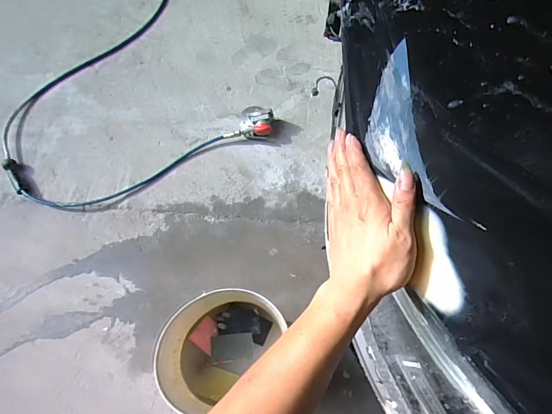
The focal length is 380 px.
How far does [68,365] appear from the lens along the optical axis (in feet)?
4.069

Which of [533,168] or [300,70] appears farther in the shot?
[300,70]

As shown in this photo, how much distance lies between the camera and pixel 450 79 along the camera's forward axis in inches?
14.11

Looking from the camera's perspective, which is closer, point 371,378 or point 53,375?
point 371,378

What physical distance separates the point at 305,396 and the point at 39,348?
4.151 feet

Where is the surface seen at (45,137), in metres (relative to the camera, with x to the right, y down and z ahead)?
(-0.902, -0.276, 1.585)

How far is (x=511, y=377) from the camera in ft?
0.992

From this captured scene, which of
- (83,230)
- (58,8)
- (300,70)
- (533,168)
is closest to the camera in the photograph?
(533,168)

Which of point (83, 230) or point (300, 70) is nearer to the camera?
point (83, 230)

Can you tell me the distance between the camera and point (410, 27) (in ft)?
1.289

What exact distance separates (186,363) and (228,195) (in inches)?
24.11

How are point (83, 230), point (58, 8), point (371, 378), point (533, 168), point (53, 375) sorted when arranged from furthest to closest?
point (58, 8) → point (83, 230) → point (53, 375) → point (371, 378) → point (533, 168)

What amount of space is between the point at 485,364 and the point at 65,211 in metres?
1.498

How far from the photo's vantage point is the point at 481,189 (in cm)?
32.3

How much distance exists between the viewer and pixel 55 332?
1.294 metres

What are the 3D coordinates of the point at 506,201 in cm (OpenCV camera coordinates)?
(19.9, -0.4, 31.2)

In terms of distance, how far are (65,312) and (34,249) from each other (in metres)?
0.269

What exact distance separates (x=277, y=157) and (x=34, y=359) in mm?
1032

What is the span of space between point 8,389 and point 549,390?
144.5cm

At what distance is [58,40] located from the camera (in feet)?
5.691

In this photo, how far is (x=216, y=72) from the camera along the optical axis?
1600mm

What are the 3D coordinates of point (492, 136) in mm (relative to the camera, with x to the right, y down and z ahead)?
(196, -64, 329)

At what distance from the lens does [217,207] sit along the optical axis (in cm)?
142.5
